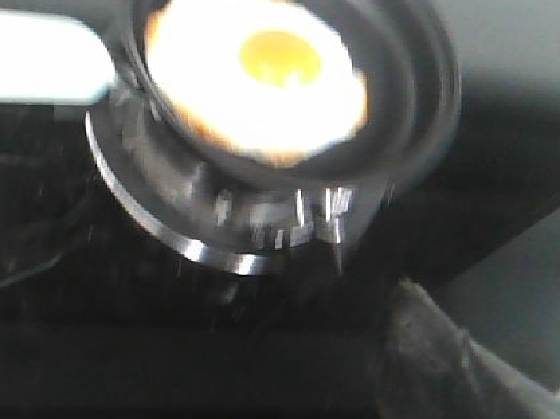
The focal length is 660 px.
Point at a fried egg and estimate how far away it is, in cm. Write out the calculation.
Pixel: (250, 69)
Edges: (148, 20), (360, 126)
Size in pixels = sqrt((360 - 148)**2 + (126 - 20)**2) = 237 px
Physical size ~ 11.4 cm
Depth = focal length * physical size / size in pixels = 660 * 11.4 / 237 = 31.7 cm
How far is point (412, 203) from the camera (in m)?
0.391
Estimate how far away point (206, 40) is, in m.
0.308
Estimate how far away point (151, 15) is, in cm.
30.7
